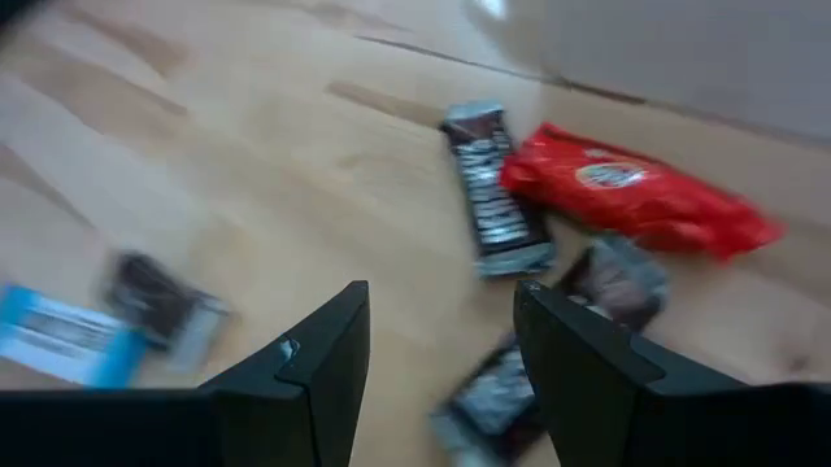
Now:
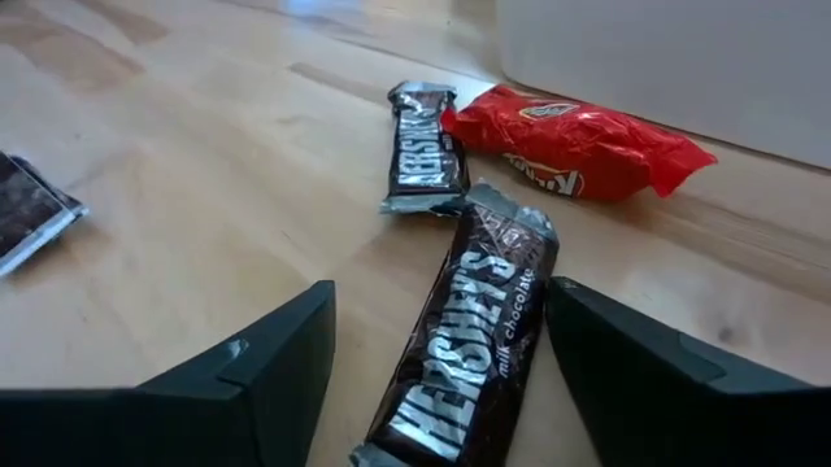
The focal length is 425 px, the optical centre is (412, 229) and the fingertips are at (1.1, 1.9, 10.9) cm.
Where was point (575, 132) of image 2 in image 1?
[644, 208]
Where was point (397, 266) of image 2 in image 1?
[494, 324]
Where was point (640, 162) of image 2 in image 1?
[709, 237]
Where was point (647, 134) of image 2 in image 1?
[714, 206]
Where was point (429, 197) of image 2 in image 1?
[517, 254]
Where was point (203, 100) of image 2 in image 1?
[261, 146]
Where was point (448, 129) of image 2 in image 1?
[511, 186]
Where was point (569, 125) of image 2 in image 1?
[636, 200]
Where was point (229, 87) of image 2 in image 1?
[278, 125]
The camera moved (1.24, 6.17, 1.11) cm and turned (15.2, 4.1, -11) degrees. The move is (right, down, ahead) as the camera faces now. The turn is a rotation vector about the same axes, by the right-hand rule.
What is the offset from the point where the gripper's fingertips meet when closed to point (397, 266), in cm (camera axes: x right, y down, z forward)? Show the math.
Same point in image 1: (494, 324)
Lens distortion: small
Without the rotation = (494, 324) rotated by (-15.2, -4.1, 11) degrees = (437, 464)
Disparity in y = 464 - 266 = 198 px
Pixels from centre = 464 - 229 = 235 px
Depth = (focal length * move down - pixels from centre * move ahead) / disparity = (425 * 6.17 - 235 * 1.11) / 198 = (2622.25 - 260.85) / 198 = 2361.4 / 198 = 11.9 cm
Right of the camera = (x - centre x) * depth / focal length = (397 - 412) * 11.9 / 425 = -0.4 cm
Down from the camera = (y - centre y) * depth / focal length = (266 - 229) * 11.9 / 425 = 1.0 cm
From the fingertips = (right, down, depth) - fingertips = (-0.4, 1.0, 11.9) - (1.1, 1.9, 10.9) = (-1.5, -0.9, 1.0) cm
Would the fingertips close on that exact spot? maybe
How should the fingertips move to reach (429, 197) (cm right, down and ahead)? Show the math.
Same point in image 1: (517, 254)
Lens distortion: small
Without the rotation = (517, 254) rotated by (-15.2, -4.1, 11) degrees = (472, 388)
Disparity in y = 388 - 197 = 191 px
Pixels from centre = 388 - 229 = 159 px
Depth = (focal length * move down - pixels from centre * move ahead) / disparity = (425 * 6.17 - 159 * 1.11) / 191 = (2622.25 - 176.49) / 191 = 2445.76 / 191 = 12.8 cm
Right of the camera = (x - centre x) * depth / focal length = (429 - 412) * 12.8 / 425 = 0.5 cm
Down from the camera = (y - centre y) * depth / focal length = (197 - 229) * 12.8 / 425 = -1.0 cm
From the fingertips = (right, down, depth) - fingertips = (0.5, -1.0, 12.8) - (1.1, 1.9, 10.9) = (-0.6, -2.9, 1.9) cm
Would the fingertips close on that exact spot? no
